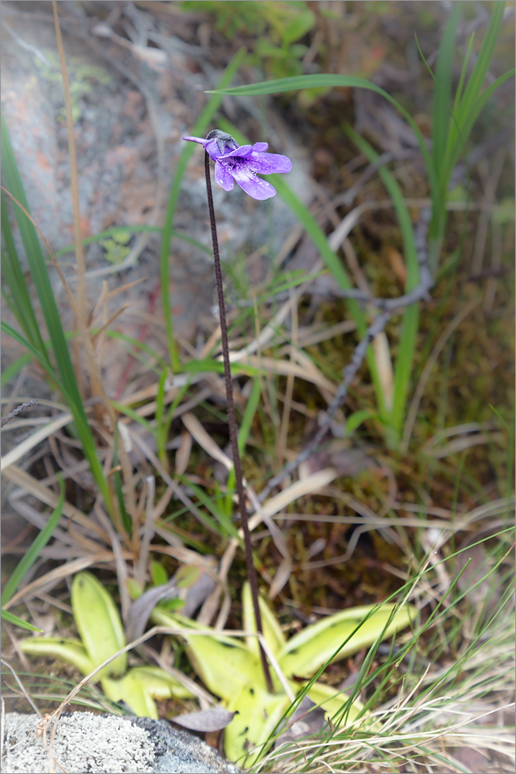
Question: the camera and the dry brown grass blade at pixel x=228, y=466 less than 4 inches apart?
Answer: No

Question: At what distance from the camera does the plant rosette at pixel x=292, y=659 appear? Use inches. Roughly is fine. Leave out the unit.
Answer: 6

Question: How far does the green grass blade at pixel x=176, y=193 lie from the point of view of this shot? Use inches. Roughly is fine. Leave out the unit.
Answer: 6

Question: Give me the depth of the thin twig at pixel x=364, y=344. Use inches. Roughly is fine. Leave out the unit.
Answer: 7

Question: Need depth of the surface at x=481, y=325 from the camera. Use inches. Roughly is fine. Leave out the unit.
Answer: 8

Question: Depth to the surface at x=452, y=596, please. Use inches. Roughly is fine. Leave out the unit.
Answer: 6

Question: Compare the surface at x=287, y=381 with the surface at x=435, y=22: which one is closer to the camera?
Answer: surface at x=287, y=381

